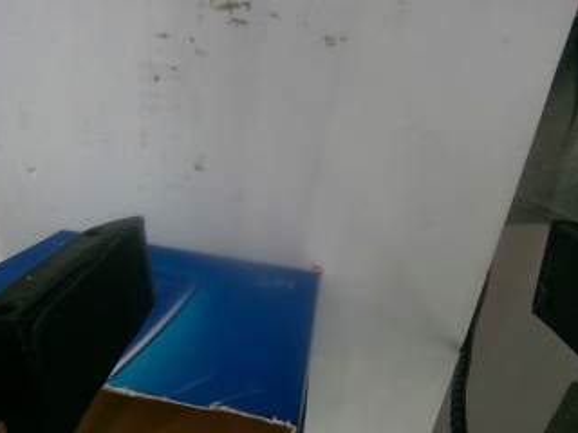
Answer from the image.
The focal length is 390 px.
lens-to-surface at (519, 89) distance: 27.8 centimeters
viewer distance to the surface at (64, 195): 36.0 centimeters
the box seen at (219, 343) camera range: 26.5 centimeters
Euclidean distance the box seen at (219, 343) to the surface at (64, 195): 21.1 centimeters
